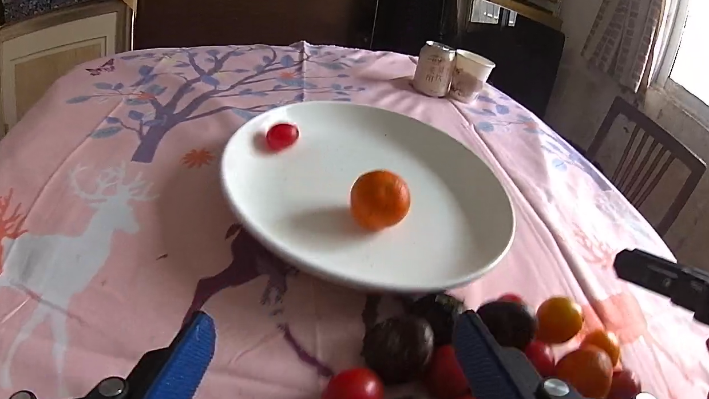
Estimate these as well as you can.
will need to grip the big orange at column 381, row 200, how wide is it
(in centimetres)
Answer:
4.8 cm.
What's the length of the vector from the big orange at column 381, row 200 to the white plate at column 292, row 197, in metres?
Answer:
0.079 m.
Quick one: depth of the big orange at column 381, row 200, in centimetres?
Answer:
26.6 cm.
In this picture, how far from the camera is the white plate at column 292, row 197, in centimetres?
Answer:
29.9 cm.
